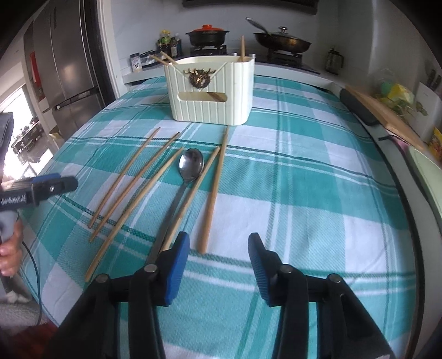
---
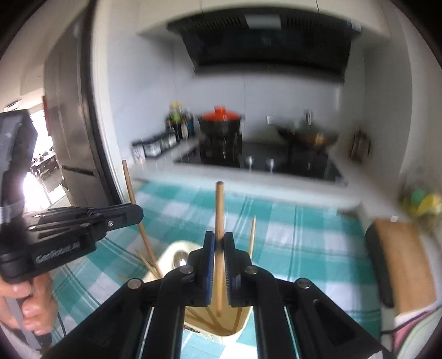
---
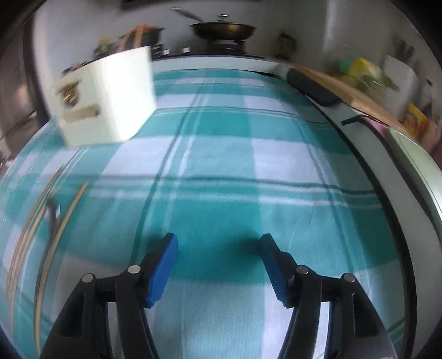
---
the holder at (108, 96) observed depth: 6.0 in
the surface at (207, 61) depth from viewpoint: 18.6 in
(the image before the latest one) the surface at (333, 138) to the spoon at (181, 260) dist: 28.3 in
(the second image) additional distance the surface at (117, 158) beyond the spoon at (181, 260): 16.7 in
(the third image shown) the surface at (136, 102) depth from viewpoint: 7.8 in
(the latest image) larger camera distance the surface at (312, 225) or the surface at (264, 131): the surface at (264, 131)
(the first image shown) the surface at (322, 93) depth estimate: 19.2 in
